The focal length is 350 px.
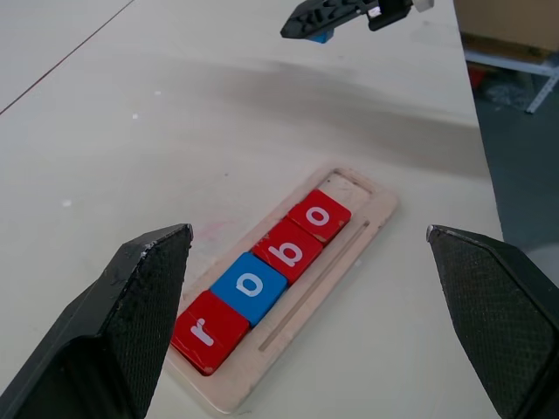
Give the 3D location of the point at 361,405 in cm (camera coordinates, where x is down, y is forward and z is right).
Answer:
(9.1, 16.0, 3.8)

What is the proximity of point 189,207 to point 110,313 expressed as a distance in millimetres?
163

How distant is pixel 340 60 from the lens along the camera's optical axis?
340mm

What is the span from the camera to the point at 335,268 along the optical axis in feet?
0.657

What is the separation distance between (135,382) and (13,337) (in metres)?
0.142

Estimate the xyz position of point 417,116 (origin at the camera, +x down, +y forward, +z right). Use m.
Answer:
(-0.081, 0.297, 0.120)

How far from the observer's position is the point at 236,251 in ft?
0.658

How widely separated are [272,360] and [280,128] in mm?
172

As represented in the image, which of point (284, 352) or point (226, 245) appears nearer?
point (284, 352)

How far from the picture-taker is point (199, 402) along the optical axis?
15.6cm

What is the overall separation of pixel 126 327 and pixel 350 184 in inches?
7.75

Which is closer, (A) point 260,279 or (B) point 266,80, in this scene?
(A) point 260,279

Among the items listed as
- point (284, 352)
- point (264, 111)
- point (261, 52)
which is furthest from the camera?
point (261, 52)

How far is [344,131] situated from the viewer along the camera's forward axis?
27.6cm

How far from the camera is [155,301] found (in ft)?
0.251

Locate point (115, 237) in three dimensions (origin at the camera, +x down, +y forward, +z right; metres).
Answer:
(0.016, 0.202, -0.095)

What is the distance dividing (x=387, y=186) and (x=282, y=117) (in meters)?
0.100

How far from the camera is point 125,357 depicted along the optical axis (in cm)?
6.4

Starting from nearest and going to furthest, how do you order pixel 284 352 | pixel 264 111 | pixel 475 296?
pixel 475 296, pixel 284 352, pixel 264 111

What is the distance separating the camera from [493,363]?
0.241 feet

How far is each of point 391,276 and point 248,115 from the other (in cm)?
16.4

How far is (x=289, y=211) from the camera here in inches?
8.45

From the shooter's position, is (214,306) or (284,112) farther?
(284,112)
